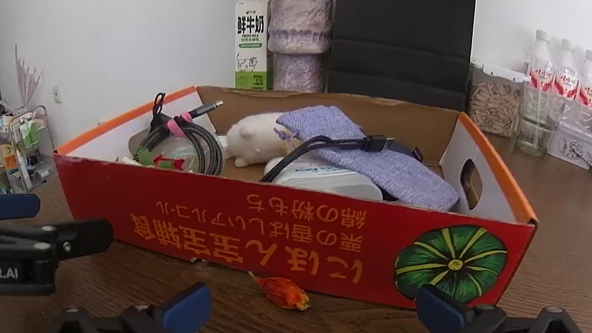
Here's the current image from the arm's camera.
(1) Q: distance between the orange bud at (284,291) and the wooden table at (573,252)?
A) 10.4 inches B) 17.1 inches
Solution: A
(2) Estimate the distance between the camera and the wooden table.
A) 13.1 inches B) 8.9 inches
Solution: B
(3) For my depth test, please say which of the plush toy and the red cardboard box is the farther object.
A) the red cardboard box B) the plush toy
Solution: B
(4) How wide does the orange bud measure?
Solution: 0.6 inches.
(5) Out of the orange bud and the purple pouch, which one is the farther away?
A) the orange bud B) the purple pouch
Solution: B
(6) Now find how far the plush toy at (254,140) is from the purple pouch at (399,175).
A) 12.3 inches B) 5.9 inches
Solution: B
